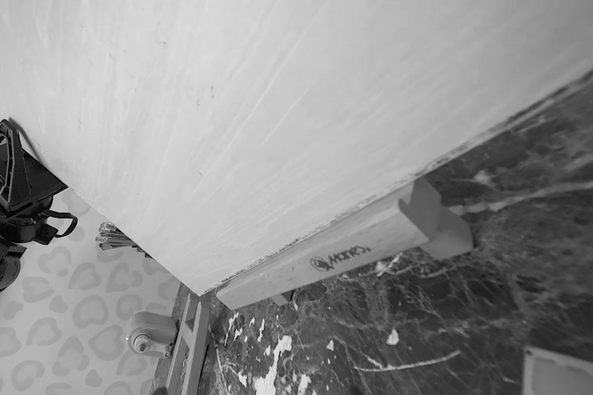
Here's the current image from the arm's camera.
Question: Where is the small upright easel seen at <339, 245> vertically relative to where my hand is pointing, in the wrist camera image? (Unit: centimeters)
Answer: up by 0.6 centimeters

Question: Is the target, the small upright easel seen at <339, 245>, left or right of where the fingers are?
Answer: right

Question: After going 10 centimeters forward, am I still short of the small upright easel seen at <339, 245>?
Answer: nope

